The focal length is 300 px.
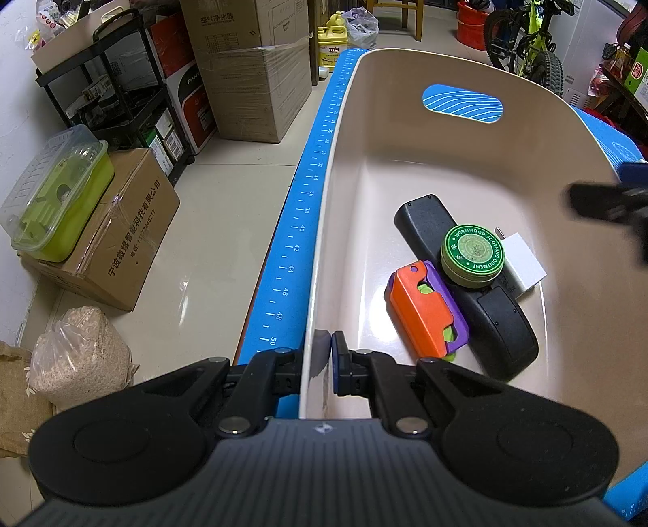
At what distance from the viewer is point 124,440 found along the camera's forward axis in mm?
44

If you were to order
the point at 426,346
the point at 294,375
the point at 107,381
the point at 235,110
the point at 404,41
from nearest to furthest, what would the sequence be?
the point at 294,375, the point at 426,346, the point at 107,381, the point at 235,110, the point at 404,41

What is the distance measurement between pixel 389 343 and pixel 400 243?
86 mm

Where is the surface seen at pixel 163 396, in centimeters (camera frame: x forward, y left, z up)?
(6.3, 4.0, -3.3)

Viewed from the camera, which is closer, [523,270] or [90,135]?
[523,270]

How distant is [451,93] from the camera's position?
1.210 ft

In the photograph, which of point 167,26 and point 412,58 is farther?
point 167,26

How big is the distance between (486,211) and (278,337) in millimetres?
223

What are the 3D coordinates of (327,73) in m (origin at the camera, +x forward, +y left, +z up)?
(1.169, -0.012, 0.867)

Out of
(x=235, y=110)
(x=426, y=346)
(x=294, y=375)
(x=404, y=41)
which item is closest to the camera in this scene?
(x=294, y=375)

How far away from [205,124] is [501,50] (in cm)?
110.4

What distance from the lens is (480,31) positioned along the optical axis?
1.320 metres

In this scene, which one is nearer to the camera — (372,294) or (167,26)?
(372,294)

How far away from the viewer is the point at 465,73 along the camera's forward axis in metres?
0.203

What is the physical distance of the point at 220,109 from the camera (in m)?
0.887

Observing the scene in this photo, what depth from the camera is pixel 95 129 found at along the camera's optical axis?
0.659 metres

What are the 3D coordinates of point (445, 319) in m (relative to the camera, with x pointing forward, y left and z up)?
(0.191, -0.082, -0.037)

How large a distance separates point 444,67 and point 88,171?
734 mm

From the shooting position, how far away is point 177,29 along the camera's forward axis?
610 mm

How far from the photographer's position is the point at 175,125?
82.8 centimetres

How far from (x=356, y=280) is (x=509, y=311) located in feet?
0.390

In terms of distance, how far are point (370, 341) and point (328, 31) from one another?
4.621 feet

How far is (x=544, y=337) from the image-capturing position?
19.6cm
